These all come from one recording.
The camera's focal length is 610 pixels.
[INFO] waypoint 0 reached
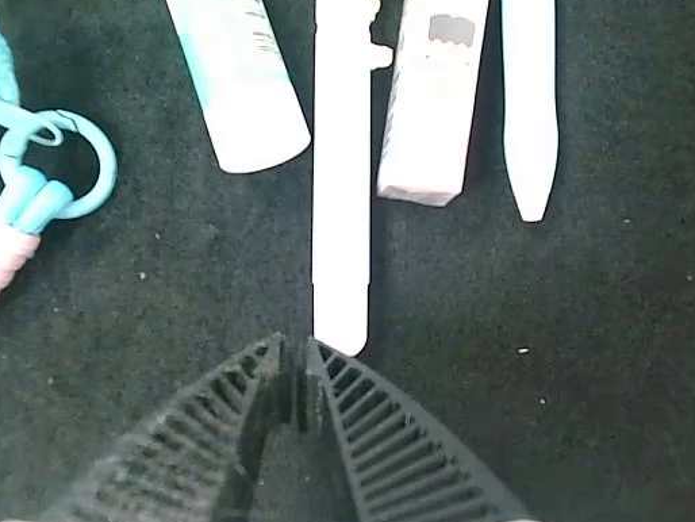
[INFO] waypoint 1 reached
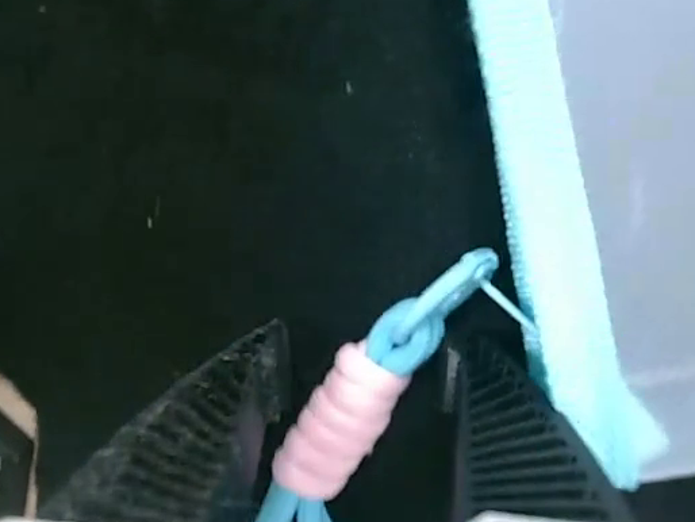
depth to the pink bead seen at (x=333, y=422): 124 mm
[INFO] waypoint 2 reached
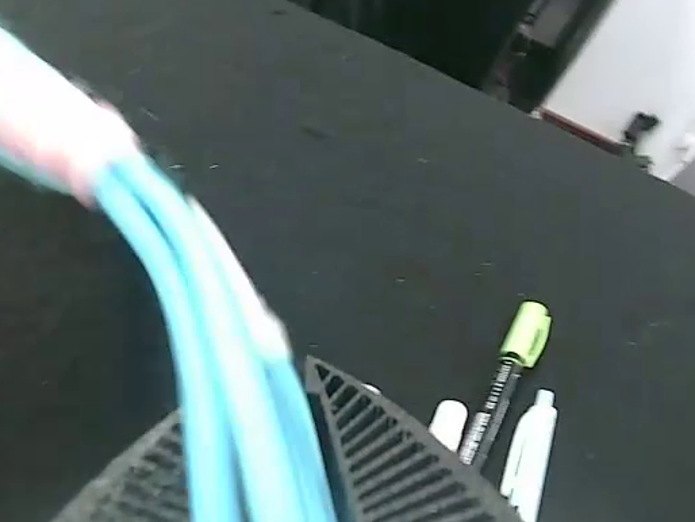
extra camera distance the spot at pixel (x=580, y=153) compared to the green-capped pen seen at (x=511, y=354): 114 mm
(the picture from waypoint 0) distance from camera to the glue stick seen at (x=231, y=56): 136 mm
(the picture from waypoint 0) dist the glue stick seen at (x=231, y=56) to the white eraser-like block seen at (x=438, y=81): 46 mm
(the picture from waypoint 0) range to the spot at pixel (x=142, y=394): 144 mm
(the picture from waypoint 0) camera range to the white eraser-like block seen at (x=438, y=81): 138 mm
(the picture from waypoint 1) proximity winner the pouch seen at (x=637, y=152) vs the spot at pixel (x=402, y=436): the pouch seen at (x=637, y=152)
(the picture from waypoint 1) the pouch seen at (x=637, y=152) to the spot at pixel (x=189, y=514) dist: 104 mm
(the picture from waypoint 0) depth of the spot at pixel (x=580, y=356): 144 mm
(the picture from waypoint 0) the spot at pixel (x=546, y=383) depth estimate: 144 mm
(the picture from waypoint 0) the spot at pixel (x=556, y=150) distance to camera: 149 mm
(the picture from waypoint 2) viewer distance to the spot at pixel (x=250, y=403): 102 mm
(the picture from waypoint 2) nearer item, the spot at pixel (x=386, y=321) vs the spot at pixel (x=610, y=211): the spot at pixel (x=386, y=321)
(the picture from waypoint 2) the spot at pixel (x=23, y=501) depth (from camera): 211 mm
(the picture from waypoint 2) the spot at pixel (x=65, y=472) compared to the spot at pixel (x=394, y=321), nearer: the spot at pixel (x=65, y=472)
